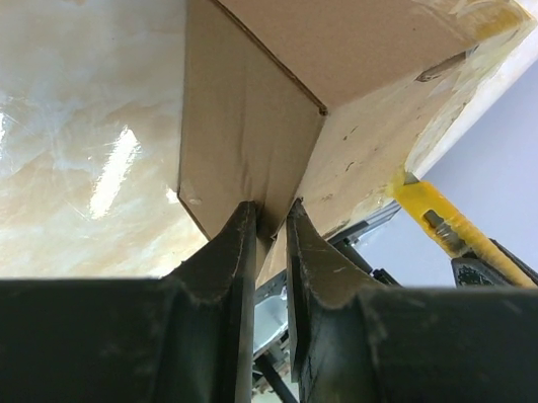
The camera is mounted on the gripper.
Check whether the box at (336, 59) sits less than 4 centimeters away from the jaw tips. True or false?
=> False
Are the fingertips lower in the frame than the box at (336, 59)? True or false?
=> True
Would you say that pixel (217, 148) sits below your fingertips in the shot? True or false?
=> False
